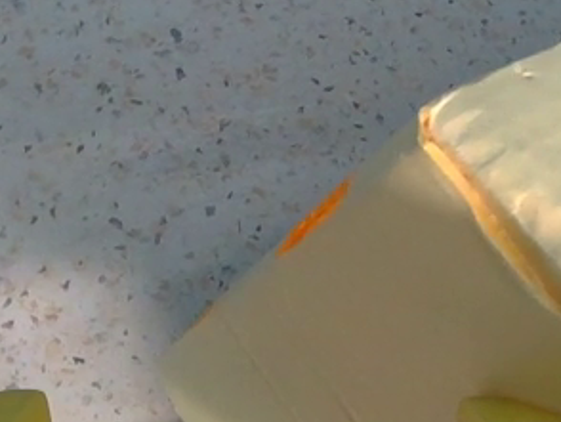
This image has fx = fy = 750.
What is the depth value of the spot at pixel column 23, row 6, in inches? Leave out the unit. 7.9
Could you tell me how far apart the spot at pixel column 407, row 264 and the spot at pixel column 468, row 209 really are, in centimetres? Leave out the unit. 1.4
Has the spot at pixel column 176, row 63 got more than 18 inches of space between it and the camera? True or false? false
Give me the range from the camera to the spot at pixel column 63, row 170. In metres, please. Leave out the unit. 0.195
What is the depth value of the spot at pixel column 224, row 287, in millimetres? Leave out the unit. 202
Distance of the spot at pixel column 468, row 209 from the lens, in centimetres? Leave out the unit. 8.0
